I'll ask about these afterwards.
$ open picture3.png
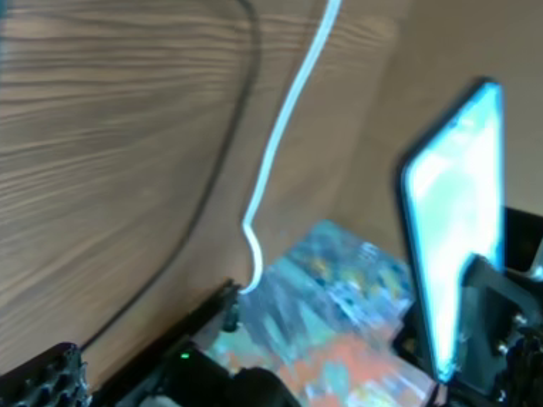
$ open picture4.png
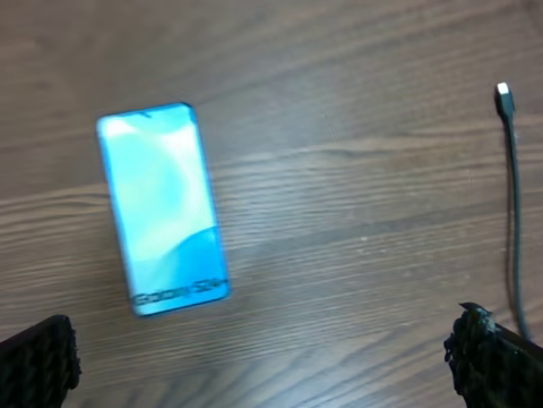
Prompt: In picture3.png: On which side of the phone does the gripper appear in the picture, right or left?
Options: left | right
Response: left

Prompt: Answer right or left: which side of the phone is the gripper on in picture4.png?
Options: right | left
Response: right

